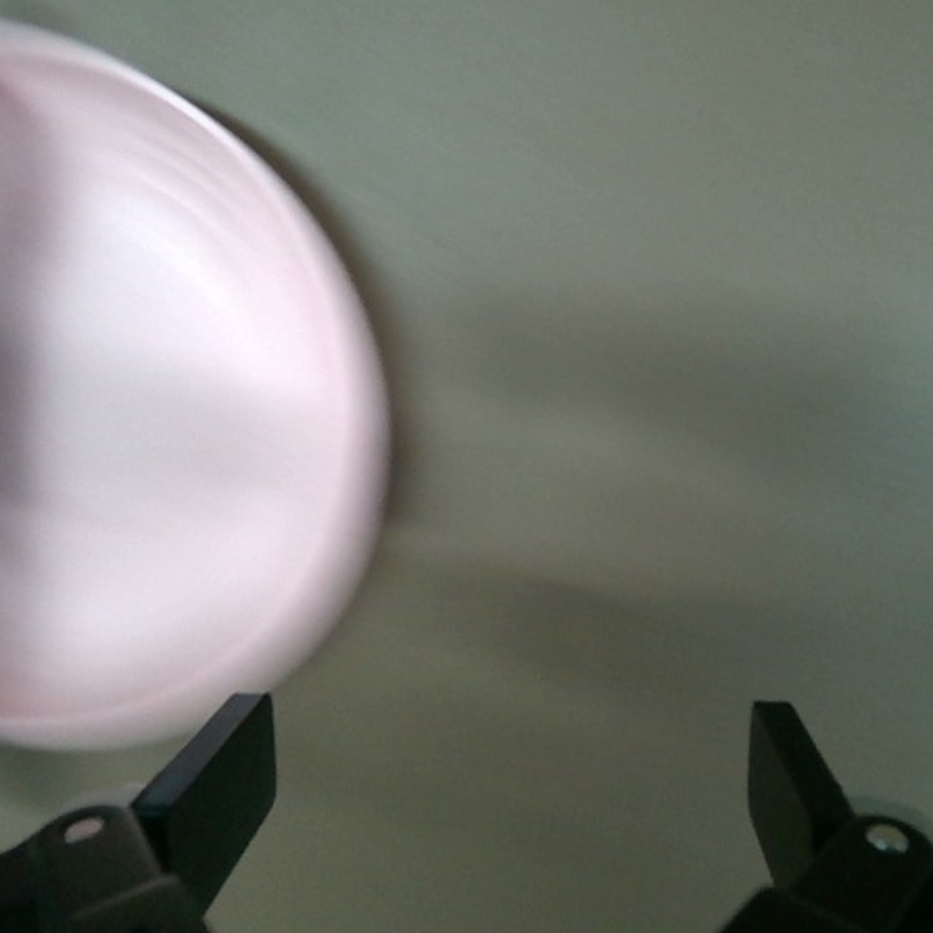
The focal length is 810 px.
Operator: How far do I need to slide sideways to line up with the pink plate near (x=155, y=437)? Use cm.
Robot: From here, 11.1 centimetres left.
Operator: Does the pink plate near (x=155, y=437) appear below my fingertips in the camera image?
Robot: No.
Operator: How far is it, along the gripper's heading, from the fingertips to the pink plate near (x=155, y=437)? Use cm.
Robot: 8.1 centimetres in the pointing direction.
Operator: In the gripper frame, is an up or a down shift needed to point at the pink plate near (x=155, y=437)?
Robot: It's up.
